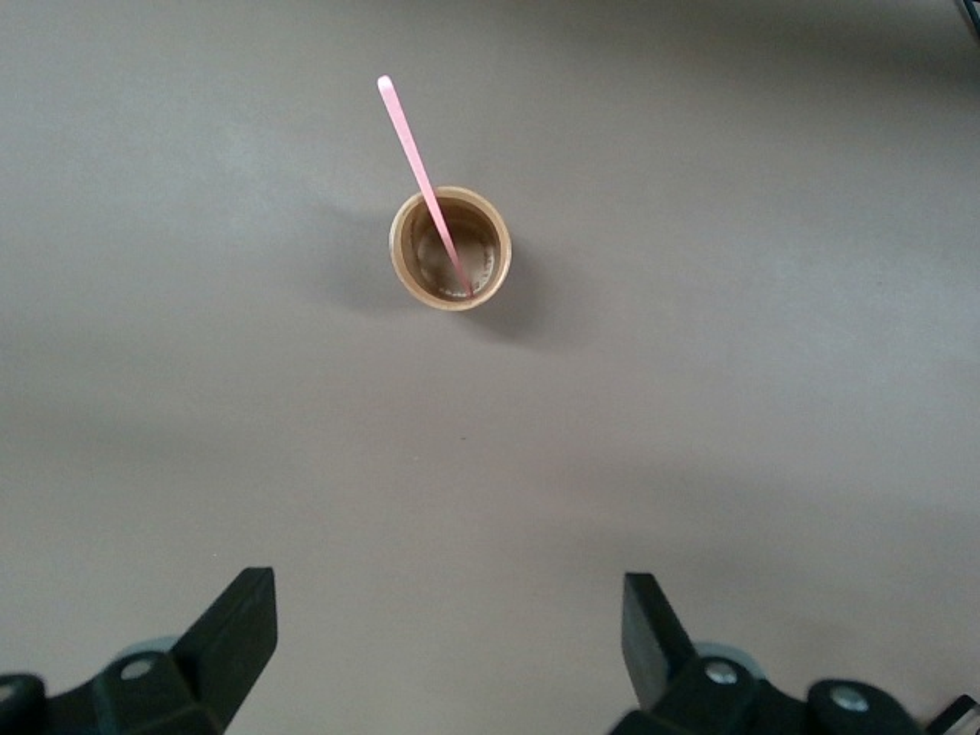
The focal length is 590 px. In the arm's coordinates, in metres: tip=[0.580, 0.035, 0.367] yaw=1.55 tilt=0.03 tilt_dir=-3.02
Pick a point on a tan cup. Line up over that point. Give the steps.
Tan cup: at (426, 259)
Spot straight below the gripper: (480, 400)
Gap right in the picture ~ -0.043 m
Gap up in the picture ~ 0.124 m
Picture right, in the arm's axes = (cos(yaw), sin(yaw)) = (cos(1.55), sin(1.55)) = (0.021, 1.000)
Picture up, in the arm's axes = (-sin(yaw), cos(yaw)) = (-1.000, 0.021)
Move = gap right * picture right + gap up * picture up = -0.043 * (0.021, 1.000) + 0.124 * (-1.000, 0.021) = (-0.125, -0.040) m
Target = tip + move = (0.580, 0.035) + (-0.125, -0.040) = (0.455, -0.005) m
Distance to move = sqrt((-0.125)**2 + (-0.040)**2) = 0.131 m
Lined up before the move (within 0.02 m)? 0.131 >= 0.02, so no
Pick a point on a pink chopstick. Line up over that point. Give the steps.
Pink chopstick: at (386, 84)
Spot straight below the gripper: (480, 400)
Gap right in the picture ~ -0.042 m
Gap up in the picture ~ 0.197 m
Picture right, in the arm's axes = (cos(yaw), sin(yaw)) = (cos(1.55), sin(1.55)) = (0.021, 1.000)
Picture up, in the arm's axes = (-sin(yaw), cos(yaw)) = (-1.000, 0.021)
Move = gap right * picture right + gap up * picture up = -0.042 * (0.021, 1.000) + 0.197 * (-1.000, 0.021) = (-0.198, -0.038) m
Target = tip + move = (0.580, 0.035) + (-0.198, -0.038) = (0.382, -0.003) m
Distance to move = sqrt((-0.198)**2 + (-0.038)**2) = 0.202 m
Lined up before the move (within 0.02 m)? 0.202 >= 0.02, so no
